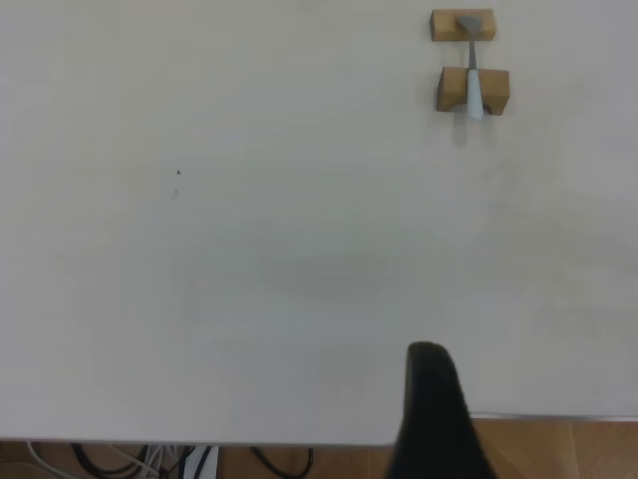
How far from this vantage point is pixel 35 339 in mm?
475

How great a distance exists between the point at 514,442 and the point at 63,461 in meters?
1.02

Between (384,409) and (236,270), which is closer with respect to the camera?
(384,409)

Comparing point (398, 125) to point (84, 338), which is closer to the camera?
point (84, 338)

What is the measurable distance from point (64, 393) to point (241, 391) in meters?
0.13

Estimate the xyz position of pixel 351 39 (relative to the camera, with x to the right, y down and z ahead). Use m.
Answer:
(0.026, -0.207, 0.613)

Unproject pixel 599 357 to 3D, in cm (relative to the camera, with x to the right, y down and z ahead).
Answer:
(20.8, 8.4, 46.8)

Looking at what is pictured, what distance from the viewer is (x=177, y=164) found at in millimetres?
547

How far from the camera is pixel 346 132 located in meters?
0.56

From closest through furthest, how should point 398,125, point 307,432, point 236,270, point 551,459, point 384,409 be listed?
point 384,409, point 307,432, point 236,270, point 398,125, point 551,459

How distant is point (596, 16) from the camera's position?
624 mm

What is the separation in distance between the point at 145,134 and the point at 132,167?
37 mm

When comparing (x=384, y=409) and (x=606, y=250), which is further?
(x=606, y=250)

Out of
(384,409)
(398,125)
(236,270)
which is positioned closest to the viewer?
(384,409)

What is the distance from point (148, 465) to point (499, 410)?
1.10m

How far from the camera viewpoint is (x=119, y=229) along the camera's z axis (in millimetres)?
518

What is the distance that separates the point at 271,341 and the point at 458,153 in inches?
9.41

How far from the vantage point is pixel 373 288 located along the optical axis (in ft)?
1.62

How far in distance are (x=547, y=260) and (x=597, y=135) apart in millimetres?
141

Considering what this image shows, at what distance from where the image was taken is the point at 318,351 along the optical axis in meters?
0.47

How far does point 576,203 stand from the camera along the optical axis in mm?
527

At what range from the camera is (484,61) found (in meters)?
0.60

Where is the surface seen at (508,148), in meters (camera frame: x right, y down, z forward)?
(0.165, -0.089, 0.553)
